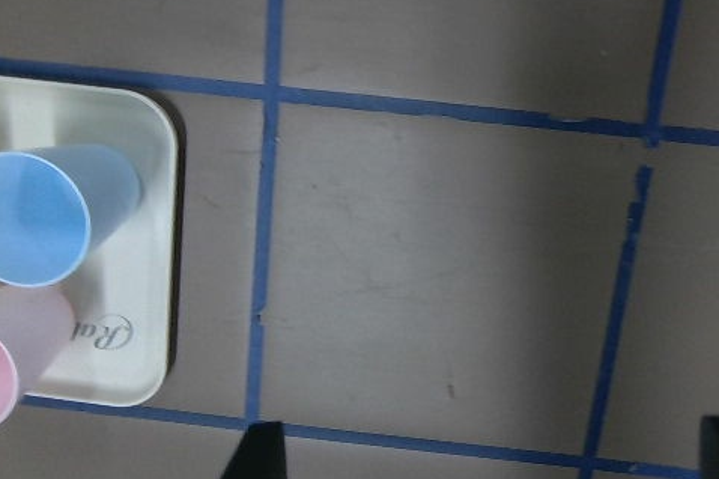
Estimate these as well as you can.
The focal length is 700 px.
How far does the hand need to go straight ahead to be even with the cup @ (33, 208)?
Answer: In the gripper's forward direction, the gap from the tips to the cup @ (33, 208) measures 264 mm.
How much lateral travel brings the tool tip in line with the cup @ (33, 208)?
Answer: The left/right gap between the gripper fingers and the cup @ (33, 208) measures 258 mm left.
